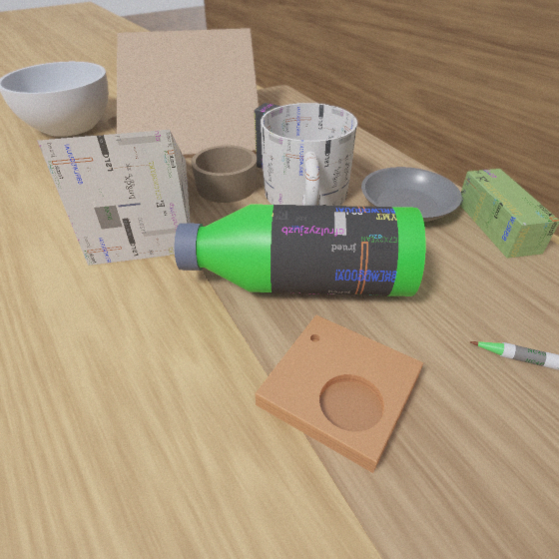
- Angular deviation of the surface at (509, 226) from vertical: 0 deg
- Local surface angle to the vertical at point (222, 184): 4 deg
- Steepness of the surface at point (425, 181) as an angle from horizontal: 48 deg
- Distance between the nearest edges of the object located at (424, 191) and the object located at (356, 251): 3 centimetres
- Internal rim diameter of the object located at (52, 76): 10 centimetres
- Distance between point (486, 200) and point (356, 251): 14 centimetres
